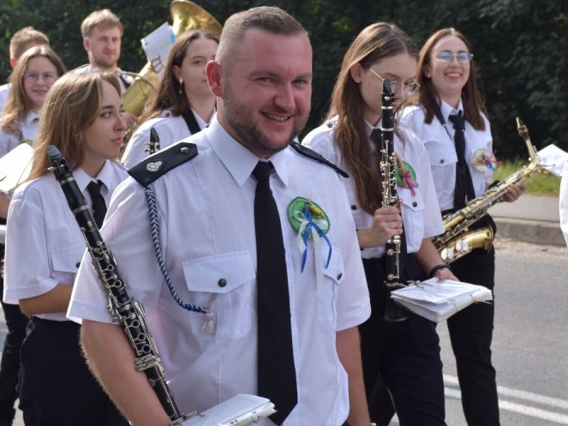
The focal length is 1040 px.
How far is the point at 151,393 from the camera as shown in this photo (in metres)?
2.57

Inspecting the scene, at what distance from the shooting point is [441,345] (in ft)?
23.9

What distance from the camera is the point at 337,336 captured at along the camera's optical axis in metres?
3.10

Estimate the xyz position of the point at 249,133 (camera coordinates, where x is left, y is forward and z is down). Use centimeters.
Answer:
(9, 274, -21)

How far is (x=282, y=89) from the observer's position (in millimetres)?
2708

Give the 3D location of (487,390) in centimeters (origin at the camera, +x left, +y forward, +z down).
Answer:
(-103, 527, 90)

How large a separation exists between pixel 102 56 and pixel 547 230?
16.0 feet

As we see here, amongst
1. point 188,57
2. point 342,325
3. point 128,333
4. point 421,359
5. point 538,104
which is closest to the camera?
point 128,333

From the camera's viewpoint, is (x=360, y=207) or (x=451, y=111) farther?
(x=451, y=111)

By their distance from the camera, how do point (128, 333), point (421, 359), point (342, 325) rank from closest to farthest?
1. point (128, 333)
2. point (342, 325)
3. point (421, 359)

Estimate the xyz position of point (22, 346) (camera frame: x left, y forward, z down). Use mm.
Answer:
(1054, 4191, 539)

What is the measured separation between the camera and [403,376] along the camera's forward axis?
4488 millimetres

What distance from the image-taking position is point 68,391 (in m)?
4.04

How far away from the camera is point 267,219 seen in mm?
2766

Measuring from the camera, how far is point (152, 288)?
2.71 meters

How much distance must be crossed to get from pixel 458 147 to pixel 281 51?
319 centimetres

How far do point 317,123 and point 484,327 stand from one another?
47.9 ft

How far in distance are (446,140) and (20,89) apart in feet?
9.31

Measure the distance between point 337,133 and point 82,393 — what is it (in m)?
1.60

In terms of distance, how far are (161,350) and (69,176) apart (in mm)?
553

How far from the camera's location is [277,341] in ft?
8.91

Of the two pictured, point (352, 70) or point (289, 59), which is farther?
point (352, 70)
